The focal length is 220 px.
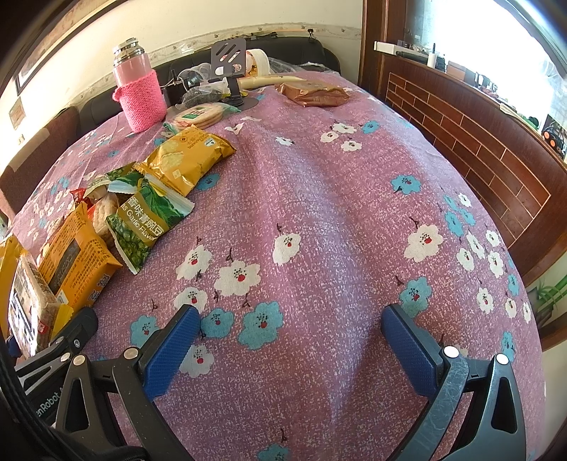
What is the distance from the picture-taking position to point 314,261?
11.5cm

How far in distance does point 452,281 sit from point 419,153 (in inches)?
5.25

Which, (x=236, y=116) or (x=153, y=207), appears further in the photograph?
(x=236, y=116)

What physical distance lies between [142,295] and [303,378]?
0.110 metres

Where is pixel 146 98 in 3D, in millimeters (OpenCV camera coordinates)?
(-239, -243, 244)

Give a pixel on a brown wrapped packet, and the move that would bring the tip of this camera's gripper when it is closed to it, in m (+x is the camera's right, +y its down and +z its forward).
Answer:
[315, 94], offset (0.035, -0.239, 0.116)

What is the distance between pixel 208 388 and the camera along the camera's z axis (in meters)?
0.086

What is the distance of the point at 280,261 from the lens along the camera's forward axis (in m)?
0.118

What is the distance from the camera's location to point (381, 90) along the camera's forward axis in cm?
93.6

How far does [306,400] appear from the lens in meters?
0.079

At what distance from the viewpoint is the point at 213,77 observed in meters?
0.250

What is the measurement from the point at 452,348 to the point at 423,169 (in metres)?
0.142

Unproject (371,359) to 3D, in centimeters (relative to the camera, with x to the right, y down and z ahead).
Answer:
(3.9, 5.5, 8.8)

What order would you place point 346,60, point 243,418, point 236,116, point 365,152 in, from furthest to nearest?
point 346,60
point 236,116
point 365,152
point 243,418

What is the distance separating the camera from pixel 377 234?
5.14 inches

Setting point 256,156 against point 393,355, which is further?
point 256,156

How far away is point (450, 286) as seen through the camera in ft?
0.317

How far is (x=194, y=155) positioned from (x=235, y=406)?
18.2 centimetres
